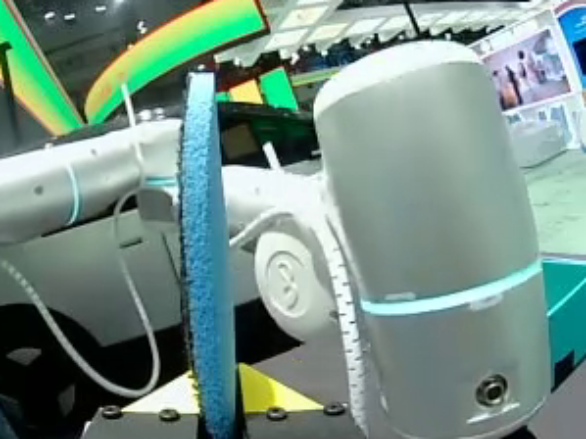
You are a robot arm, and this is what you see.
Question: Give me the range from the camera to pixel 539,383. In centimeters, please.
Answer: 16.1

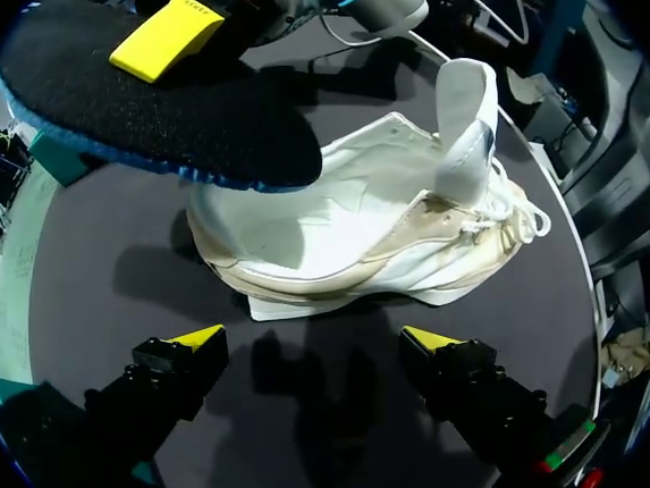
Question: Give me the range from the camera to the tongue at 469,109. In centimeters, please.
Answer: 8.2

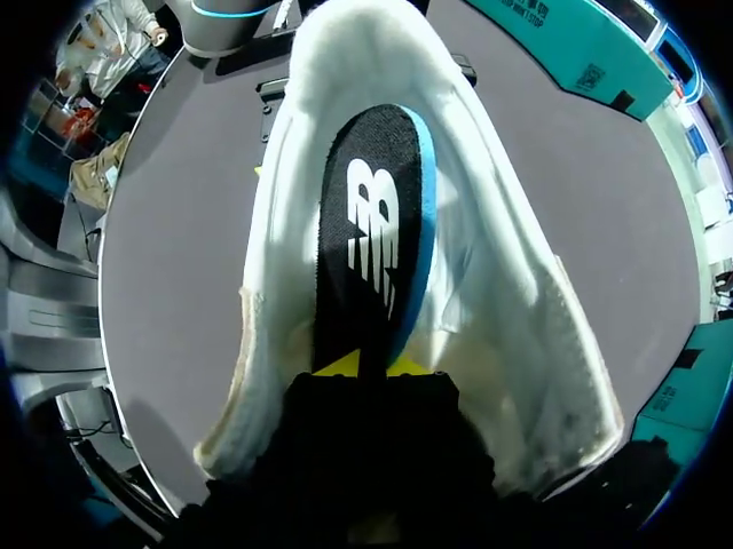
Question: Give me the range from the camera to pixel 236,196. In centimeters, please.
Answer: 15.9

